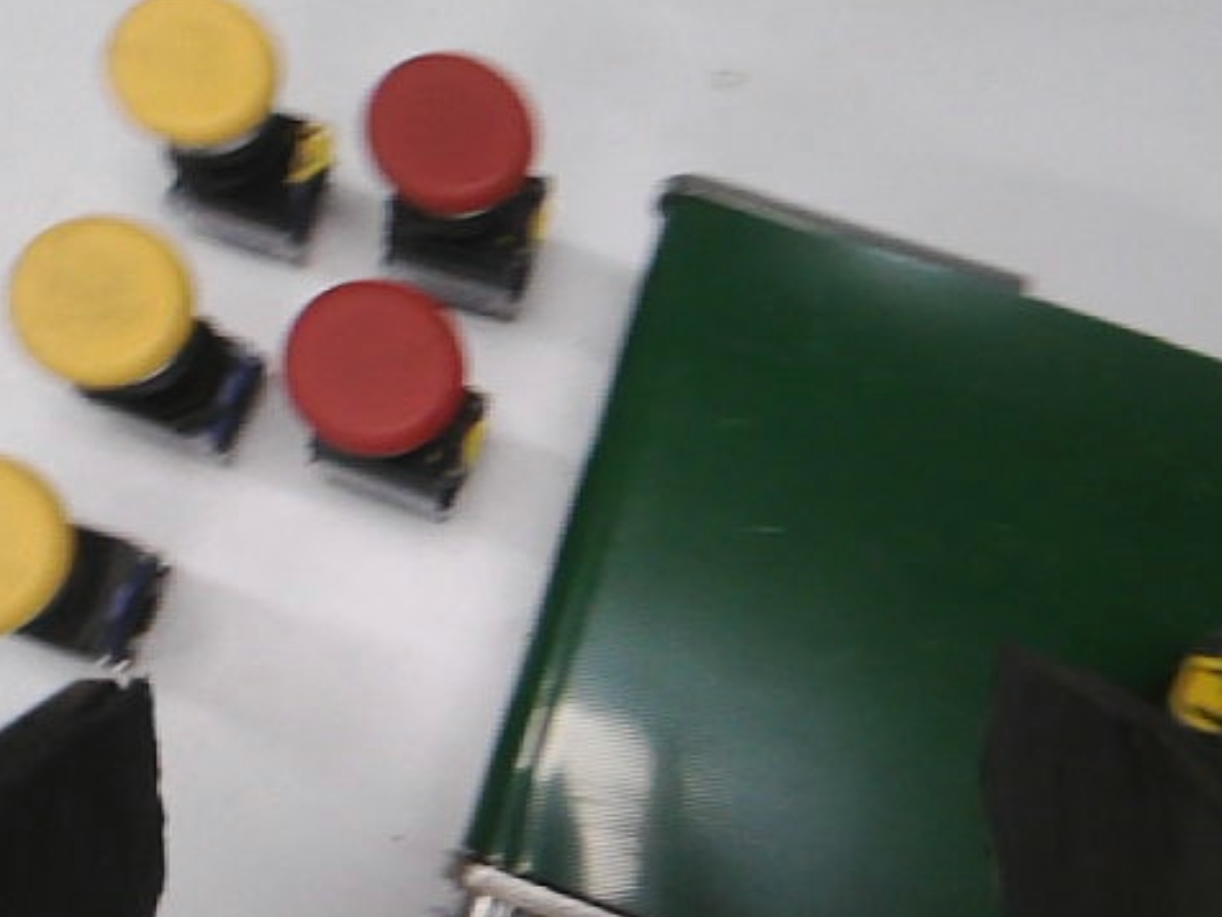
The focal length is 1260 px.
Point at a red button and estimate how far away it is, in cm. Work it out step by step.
Pixel: (450, 124)
Opposite edges: (368, 134), (532, 134)
Size in pixels = 532 − 368 = 164 px
True size ≈ 3.5 cm
Depth = focal length × true size ÷ size in pixels = 1260 × 3.5 ÷ 164 = 26.9 cm
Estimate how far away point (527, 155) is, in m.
0.273
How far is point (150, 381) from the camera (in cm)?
27.5
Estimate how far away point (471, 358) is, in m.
0.336
